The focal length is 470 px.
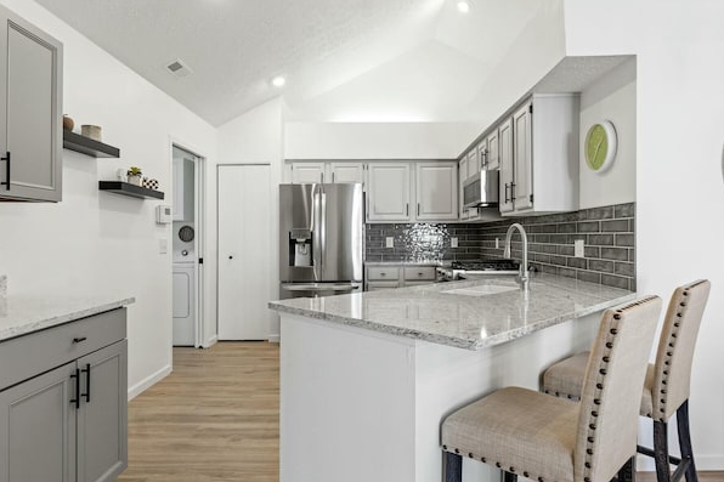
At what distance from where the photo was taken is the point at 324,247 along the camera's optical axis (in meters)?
4.81

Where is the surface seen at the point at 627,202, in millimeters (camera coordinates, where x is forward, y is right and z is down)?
(2381, 1351, -198)

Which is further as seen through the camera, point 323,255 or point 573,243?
point 323,255

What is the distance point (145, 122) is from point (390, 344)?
309 centimetres

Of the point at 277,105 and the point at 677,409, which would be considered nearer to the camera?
the point at 677,409

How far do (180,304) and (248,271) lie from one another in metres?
0.80

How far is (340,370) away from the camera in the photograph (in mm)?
1575

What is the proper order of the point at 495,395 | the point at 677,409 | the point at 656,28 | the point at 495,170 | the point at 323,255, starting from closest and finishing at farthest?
the point at 495,395
the point at 677,409
the point at 656,28
the point at 495,170
the point at 323,255

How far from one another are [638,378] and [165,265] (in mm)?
3659

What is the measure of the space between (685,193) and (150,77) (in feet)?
11.9

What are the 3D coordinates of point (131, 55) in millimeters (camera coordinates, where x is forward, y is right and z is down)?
(3241, -1593, -1286)

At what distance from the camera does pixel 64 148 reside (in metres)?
2.67

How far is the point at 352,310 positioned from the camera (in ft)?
5.37

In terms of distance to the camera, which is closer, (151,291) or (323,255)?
(151,291)

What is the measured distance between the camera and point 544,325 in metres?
1.43

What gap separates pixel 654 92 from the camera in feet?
7.55

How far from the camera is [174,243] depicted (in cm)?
519

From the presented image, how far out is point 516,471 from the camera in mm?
1232

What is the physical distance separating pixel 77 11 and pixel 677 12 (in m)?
3.16

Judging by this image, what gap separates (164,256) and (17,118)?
7.63ft

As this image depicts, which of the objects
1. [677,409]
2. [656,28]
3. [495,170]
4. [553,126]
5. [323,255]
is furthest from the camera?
[323,255]

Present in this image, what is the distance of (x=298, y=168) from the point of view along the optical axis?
5.35 m

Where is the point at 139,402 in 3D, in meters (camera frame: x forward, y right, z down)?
(3.31, -1.59, 1.15)
